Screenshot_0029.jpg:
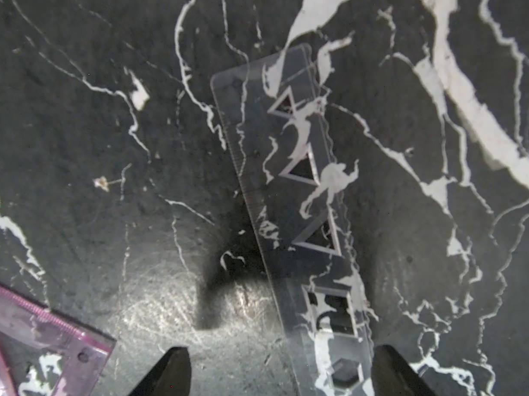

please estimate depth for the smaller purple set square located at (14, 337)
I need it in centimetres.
11.5
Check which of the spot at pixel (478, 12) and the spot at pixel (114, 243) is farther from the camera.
spot at pixel (114, 243)
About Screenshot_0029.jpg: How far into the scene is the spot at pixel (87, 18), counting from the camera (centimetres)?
8.6
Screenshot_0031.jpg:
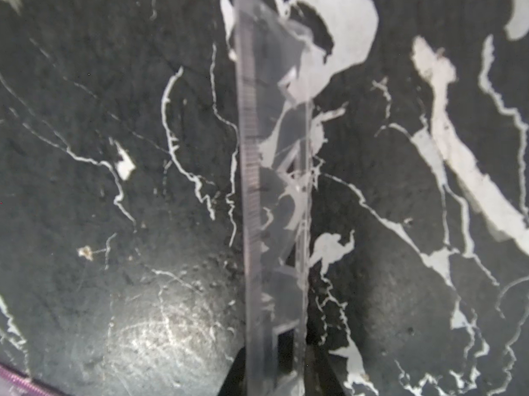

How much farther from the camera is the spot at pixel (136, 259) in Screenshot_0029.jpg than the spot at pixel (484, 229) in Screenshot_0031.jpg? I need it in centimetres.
2.8
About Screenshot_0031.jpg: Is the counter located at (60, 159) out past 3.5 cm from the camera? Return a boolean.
True
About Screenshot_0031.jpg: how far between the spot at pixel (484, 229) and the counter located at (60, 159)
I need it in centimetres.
11.7
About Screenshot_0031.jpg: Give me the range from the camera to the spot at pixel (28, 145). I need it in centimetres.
8.1
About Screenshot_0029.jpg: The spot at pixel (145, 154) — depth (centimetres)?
9.5
